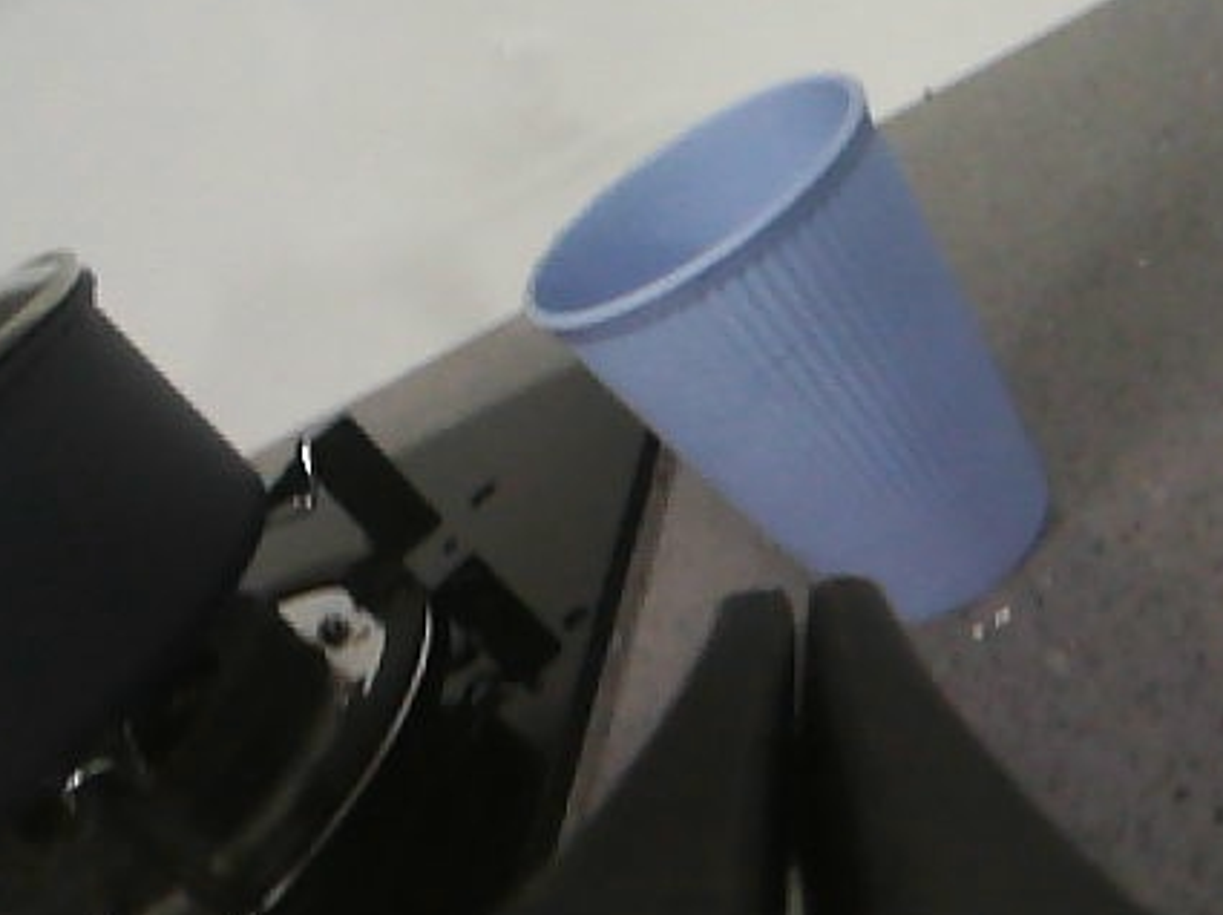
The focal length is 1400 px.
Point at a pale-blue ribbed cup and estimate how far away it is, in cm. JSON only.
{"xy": [752, 286], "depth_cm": 25.5}
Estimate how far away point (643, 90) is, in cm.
58.8
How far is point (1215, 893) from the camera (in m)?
0.221
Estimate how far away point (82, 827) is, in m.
0.352
